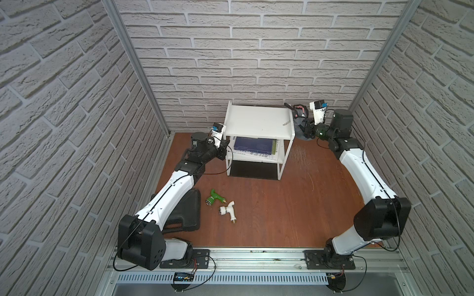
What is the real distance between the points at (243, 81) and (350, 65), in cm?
55.3
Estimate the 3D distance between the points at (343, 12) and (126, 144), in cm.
110.3
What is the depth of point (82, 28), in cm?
59.6
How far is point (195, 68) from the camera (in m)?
0.925
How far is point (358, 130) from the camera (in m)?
1.048
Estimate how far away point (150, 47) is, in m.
0.843
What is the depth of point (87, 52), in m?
0.615
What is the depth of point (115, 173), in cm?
76.7
